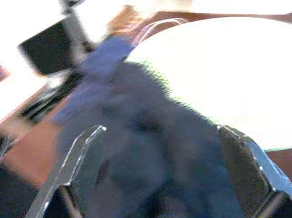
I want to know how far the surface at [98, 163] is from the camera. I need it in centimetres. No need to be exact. 9 centimetres
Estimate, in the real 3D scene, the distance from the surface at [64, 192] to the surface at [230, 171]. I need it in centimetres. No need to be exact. 8 centimetres
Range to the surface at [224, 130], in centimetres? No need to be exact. 10 centimetres
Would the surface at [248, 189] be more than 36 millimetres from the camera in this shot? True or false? True
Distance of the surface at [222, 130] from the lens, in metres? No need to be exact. 0.10 metres
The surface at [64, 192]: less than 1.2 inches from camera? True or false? False
